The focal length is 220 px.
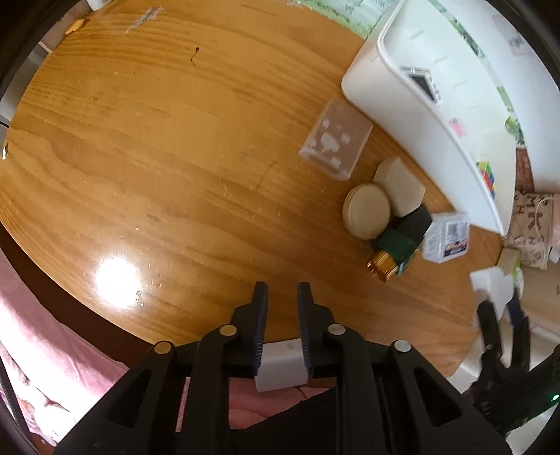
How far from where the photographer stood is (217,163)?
0.538 ft

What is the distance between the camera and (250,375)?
0.213 ft

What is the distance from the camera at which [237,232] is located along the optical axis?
177 millimetres

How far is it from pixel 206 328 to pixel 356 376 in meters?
0.169

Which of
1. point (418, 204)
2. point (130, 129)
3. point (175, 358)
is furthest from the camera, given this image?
point (418, 204)

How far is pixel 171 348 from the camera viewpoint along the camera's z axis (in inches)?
2.55

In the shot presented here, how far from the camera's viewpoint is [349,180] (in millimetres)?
193

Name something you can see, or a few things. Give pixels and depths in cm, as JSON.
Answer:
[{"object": "small white block", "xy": [280, 367], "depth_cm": 17.4}]

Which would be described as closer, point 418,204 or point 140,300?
point 140,300

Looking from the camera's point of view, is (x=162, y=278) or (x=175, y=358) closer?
(x=175, y=358)

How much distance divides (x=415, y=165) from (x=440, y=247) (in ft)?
0.334

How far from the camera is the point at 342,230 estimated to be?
0.200 m

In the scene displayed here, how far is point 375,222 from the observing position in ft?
0.618

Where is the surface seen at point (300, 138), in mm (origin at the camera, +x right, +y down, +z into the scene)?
(18, -84, 176)

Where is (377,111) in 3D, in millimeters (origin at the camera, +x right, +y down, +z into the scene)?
(92, -117, 166)

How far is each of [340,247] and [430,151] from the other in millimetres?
140

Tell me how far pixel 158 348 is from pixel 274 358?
0.137 m

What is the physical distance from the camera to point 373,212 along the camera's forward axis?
0.610 feet
